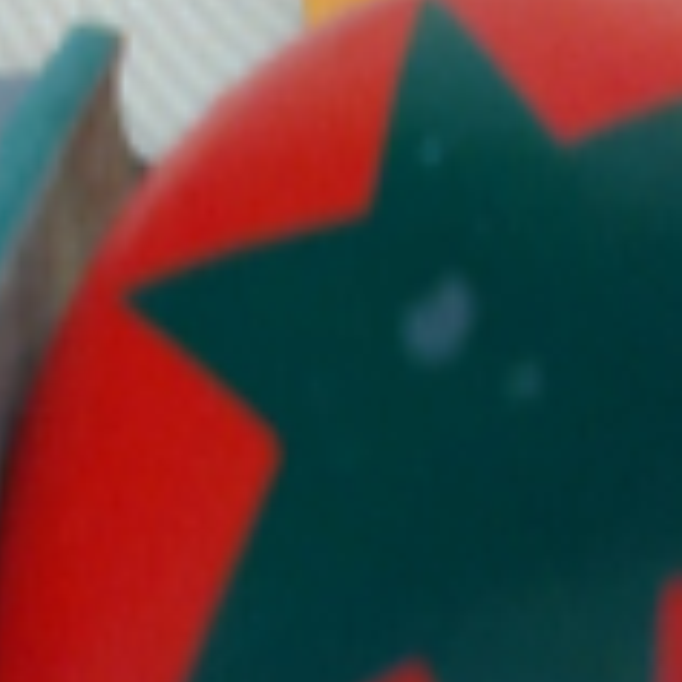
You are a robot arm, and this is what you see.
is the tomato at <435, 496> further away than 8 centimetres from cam No.
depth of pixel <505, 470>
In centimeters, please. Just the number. 4.6
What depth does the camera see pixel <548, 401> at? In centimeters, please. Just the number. 4.7
